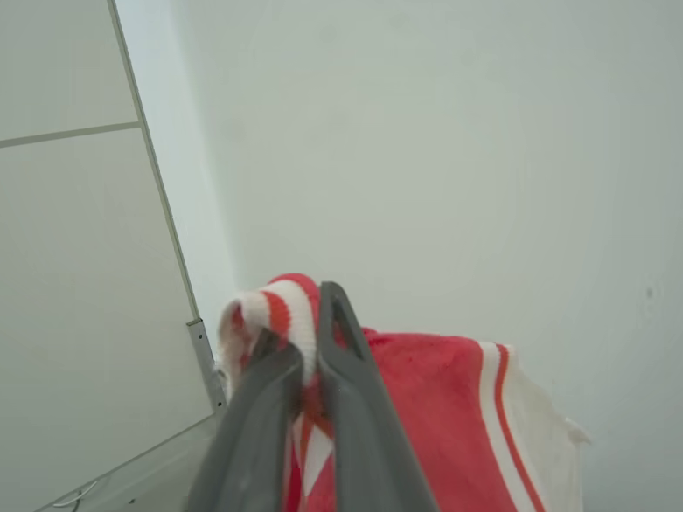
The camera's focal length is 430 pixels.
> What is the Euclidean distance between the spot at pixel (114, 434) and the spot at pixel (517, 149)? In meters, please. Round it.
1.07m
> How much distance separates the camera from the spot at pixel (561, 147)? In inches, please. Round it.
18in
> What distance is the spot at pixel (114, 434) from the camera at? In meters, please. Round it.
1.00m
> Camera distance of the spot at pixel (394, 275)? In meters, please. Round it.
0.68m
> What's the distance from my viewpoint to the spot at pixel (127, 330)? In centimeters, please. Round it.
99cm
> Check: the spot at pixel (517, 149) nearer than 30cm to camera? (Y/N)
N
